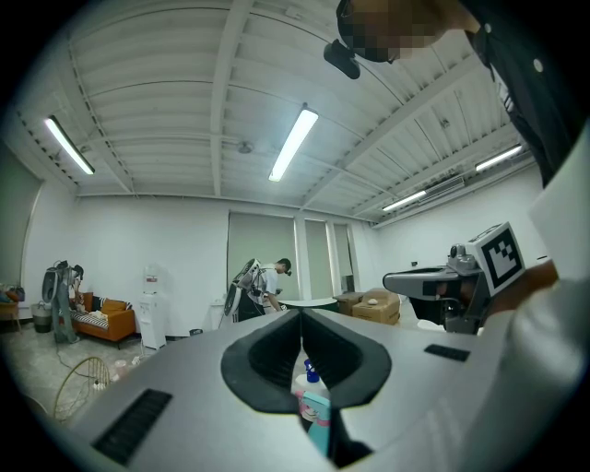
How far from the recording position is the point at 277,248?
10.067ft

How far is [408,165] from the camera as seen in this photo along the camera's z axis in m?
2.096

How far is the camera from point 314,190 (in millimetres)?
2808

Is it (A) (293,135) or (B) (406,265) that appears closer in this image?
(A) (293,135)

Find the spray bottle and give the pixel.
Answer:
(315, 407)

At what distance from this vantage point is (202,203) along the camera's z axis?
2456 mm

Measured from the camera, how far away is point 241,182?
2.477 m

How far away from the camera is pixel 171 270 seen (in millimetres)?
1923

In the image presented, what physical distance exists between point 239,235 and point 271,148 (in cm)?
184.4

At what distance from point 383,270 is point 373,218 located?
187.3 centimetres

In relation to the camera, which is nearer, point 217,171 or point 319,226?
point 217,171

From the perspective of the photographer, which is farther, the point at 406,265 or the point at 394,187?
the point at 406,265

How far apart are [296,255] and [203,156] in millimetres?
2655

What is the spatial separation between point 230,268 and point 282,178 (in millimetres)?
2001

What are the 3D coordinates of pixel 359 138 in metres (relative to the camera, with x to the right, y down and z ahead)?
(0.896, -1.406, 1.641)

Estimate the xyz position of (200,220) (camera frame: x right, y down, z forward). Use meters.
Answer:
(-1.868, -0.320, 2.376)

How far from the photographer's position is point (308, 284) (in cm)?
305.9

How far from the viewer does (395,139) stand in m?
1.578
